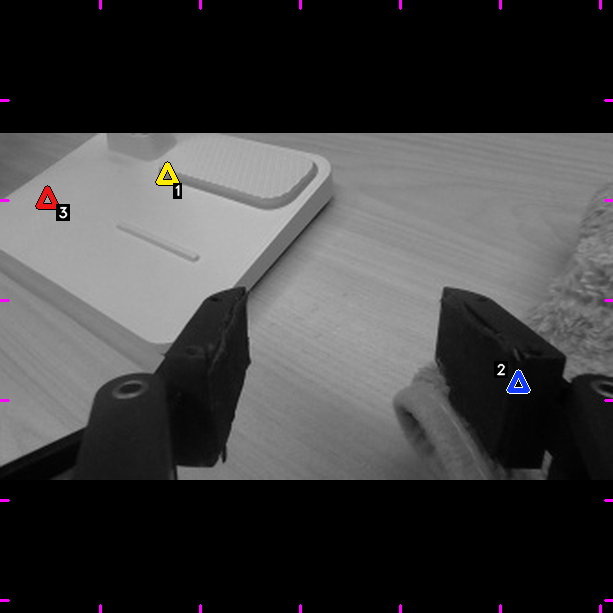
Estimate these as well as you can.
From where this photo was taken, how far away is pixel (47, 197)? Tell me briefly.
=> Close to 215mm.
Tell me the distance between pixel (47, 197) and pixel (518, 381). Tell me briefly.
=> I'd say 244mm.
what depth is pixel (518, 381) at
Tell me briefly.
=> About 68mm.
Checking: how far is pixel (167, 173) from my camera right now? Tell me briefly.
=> Its depth is about 205mm.
